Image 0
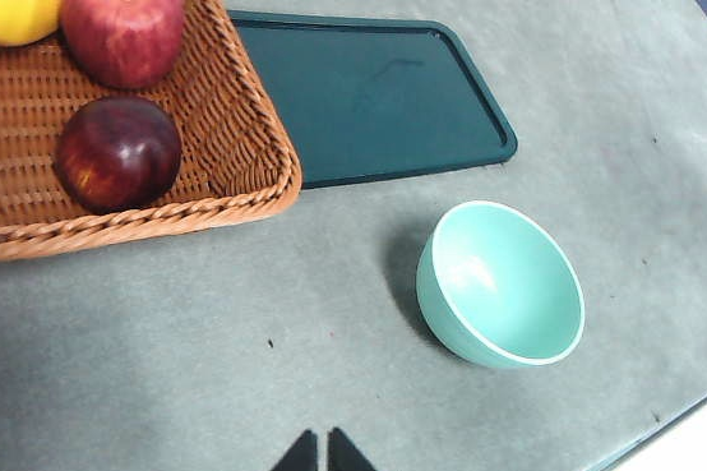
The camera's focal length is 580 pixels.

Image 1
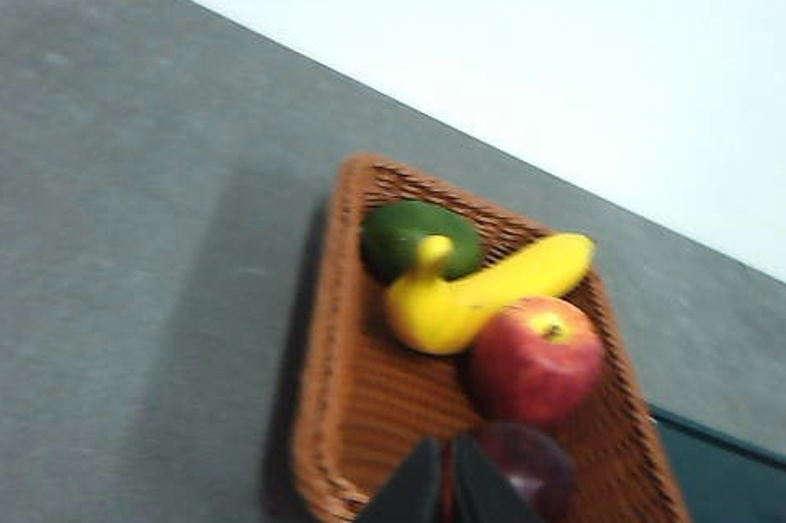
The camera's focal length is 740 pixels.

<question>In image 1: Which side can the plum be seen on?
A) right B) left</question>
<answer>A</answer>
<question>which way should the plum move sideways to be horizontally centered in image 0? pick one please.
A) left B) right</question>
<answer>B</answer>
